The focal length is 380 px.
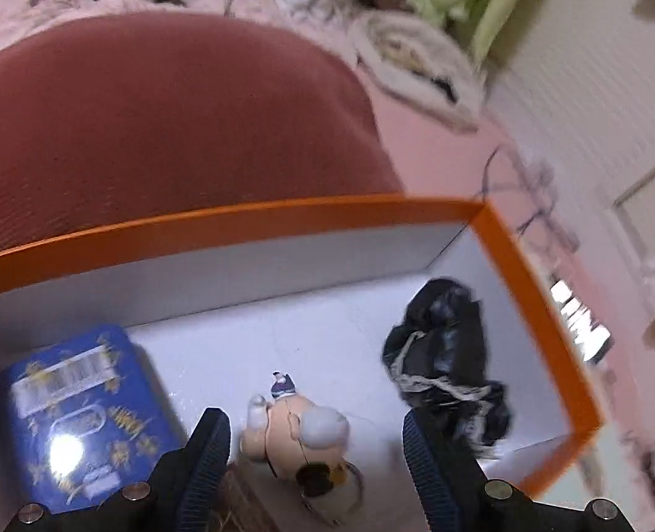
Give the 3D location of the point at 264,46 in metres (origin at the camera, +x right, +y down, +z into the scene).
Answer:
(-0.039, -0.145, 0.216)

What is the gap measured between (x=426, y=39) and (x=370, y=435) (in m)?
0.792

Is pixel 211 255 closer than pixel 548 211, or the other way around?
pixel 211 255

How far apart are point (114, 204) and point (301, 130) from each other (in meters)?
0.116

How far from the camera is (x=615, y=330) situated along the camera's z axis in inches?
22.26

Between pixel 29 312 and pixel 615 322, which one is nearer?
pixel 29 312

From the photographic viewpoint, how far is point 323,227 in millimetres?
149

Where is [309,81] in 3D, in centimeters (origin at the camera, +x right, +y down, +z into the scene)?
(-1.1, -12.2, 22.8)

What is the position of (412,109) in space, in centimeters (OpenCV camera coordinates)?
(16.0, -29.9, 66.4)

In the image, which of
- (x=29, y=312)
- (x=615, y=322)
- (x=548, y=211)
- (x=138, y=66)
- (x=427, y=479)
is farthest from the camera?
(x=548, y=211)

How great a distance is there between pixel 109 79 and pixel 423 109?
0.618 metres

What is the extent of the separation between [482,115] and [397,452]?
850 mm

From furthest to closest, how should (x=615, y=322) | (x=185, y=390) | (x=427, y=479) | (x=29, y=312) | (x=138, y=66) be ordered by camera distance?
1. (x=615, y=322)
2. (x=138, y=66)
3. (x=185, y=390)
4. (x=29, y=312)
5. (x=427, y=479)

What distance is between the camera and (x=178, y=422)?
13.4cm

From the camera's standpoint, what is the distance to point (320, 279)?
0.599 feet

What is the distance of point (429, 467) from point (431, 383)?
0.071 meters

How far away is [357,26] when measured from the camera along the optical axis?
69.1 cm

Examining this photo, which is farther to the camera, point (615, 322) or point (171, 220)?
point (615, 322)

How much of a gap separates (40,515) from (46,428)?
57 millimetres

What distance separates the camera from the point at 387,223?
164mm

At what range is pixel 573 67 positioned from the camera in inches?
24.25

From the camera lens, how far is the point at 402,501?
14.6 cm

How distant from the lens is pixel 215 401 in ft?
0.475
